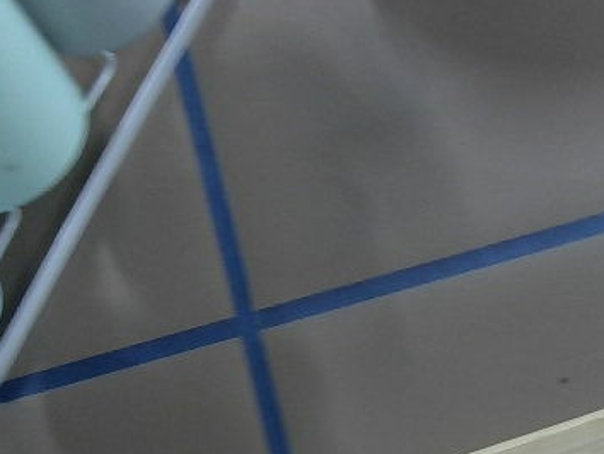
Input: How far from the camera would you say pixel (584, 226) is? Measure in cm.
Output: 37.7 centimetres
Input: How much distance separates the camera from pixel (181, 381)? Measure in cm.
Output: 37.4 centimetres
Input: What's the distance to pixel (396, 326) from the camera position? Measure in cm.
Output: 37.2 centimetres
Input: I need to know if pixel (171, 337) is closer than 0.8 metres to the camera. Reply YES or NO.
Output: YES
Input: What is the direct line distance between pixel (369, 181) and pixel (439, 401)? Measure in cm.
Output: 11.2 centimetres
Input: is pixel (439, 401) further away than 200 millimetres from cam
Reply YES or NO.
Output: YES
